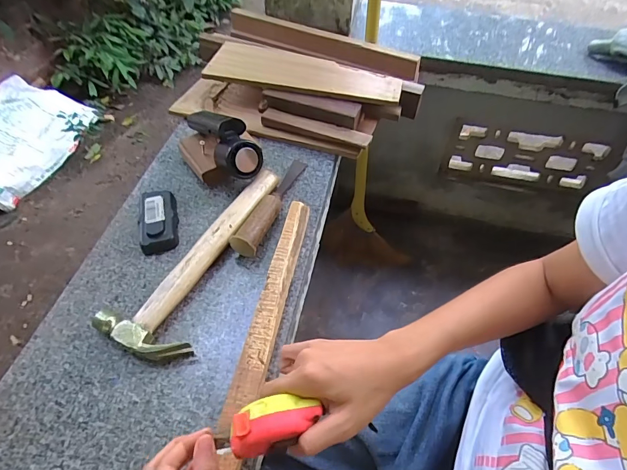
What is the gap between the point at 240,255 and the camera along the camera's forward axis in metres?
0.54

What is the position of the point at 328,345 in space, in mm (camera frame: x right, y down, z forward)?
(14, 98, 339)

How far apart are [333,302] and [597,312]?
92.3 cm

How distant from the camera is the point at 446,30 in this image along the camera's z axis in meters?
1.01

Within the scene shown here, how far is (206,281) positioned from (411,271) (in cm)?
86.0

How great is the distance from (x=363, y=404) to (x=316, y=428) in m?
0.04

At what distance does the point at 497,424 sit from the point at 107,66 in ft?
8.76

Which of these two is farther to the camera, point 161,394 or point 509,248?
point 509,248

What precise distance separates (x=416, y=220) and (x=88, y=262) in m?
1.06

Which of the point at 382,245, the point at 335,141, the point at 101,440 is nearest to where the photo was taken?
the point at 101,440

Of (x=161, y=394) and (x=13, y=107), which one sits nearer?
(x=161, y=394)

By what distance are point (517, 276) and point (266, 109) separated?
1.645 feet

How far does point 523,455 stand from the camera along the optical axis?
34.7 cm

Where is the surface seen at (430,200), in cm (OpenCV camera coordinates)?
(41.9, -12.2, 135.0)

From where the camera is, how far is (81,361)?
1.509 ft

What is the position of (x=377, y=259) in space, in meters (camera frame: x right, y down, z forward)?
(0.210, 0.078, 1.232)

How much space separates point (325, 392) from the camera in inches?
12.06

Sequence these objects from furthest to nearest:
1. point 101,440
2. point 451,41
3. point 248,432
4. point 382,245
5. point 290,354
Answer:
1. point 382,245
2. point 451,41
3. point 101,440
4. point 290,354
5. point 248,432

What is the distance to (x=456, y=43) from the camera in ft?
3.17

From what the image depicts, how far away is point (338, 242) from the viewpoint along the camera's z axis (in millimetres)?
1194

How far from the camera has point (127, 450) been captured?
15.89 inches

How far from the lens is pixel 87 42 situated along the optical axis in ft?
7.38

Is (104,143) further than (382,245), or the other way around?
(104,143)
